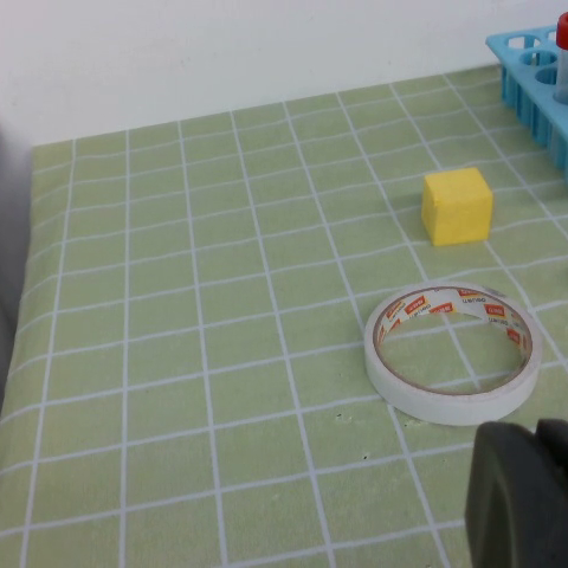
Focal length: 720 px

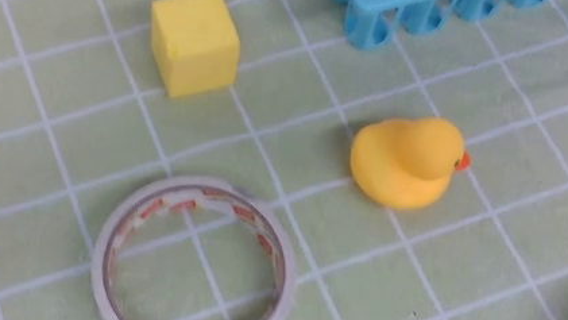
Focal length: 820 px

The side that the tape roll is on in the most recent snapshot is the left.
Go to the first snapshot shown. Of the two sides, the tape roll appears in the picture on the right.
